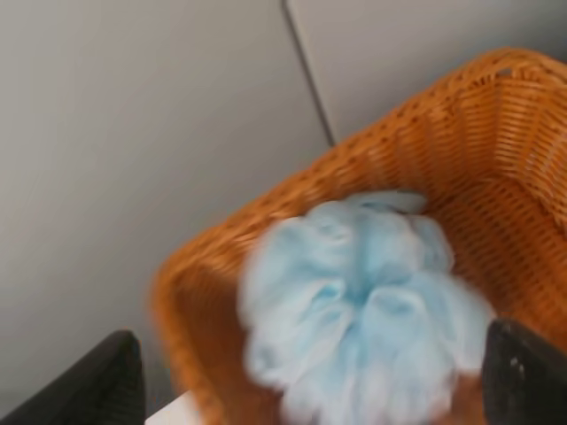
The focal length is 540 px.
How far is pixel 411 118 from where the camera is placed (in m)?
0.35

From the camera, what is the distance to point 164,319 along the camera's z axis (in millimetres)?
341

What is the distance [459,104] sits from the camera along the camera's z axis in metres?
0.35

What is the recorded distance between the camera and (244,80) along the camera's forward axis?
0.36m

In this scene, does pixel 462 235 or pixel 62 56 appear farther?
pixel 462 235

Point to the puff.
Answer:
(363, 302)

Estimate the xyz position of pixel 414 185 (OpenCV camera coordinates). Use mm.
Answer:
(96, -18, 395)

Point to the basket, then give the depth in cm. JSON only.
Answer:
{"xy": [496, 142], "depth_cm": 39.5}

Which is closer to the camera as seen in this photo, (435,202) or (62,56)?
(62,56)

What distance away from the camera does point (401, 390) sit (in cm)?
29.5

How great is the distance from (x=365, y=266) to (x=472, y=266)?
112 millimetres

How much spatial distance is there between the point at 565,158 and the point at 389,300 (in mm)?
157

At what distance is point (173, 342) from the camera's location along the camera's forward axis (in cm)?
33.2

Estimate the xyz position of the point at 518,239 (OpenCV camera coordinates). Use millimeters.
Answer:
(171, 22, 393)

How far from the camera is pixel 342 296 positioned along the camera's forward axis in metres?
0.32

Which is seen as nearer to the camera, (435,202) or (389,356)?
(389,356)

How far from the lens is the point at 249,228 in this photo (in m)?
0.35

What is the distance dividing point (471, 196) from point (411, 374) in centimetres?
17.3

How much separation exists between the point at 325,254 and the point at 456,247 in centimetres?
12.6
